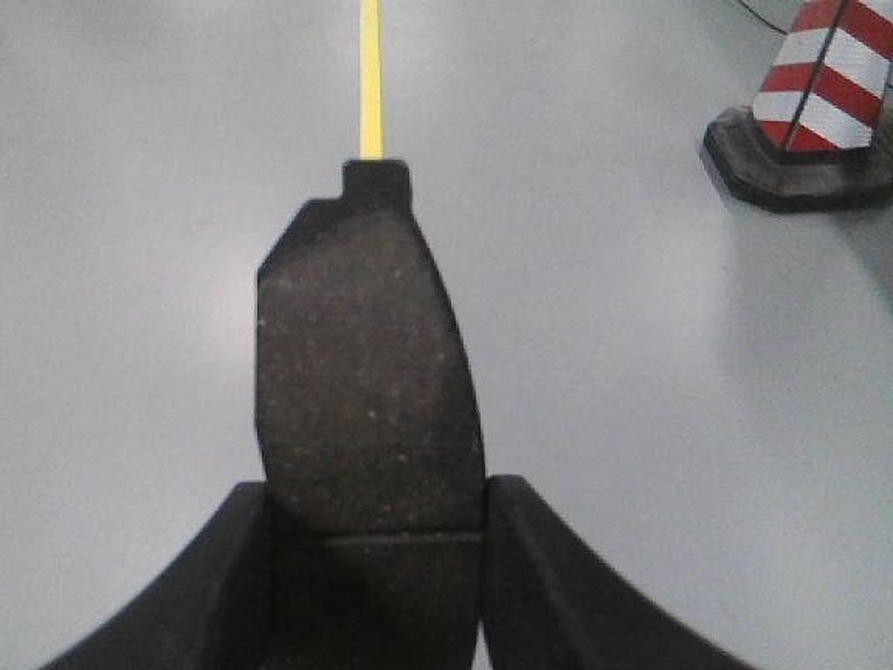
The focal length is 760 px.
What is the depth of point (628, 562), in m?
1.137
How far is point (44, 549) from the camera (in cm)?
120.9
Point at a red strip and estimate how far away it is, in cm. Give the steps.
Position in the image: (836, 89)
Edges: (819, 79), (878, 114)
Size in the image = sqrt((878 - 819)^2 + (114 - 79)^2) = 69 px
Physical size: about 14.8 cm
Depth = focal length * physical size / size in the image = 760 * 14.8 / 69 = 163.0 cm
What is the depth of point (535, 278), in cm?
157.4
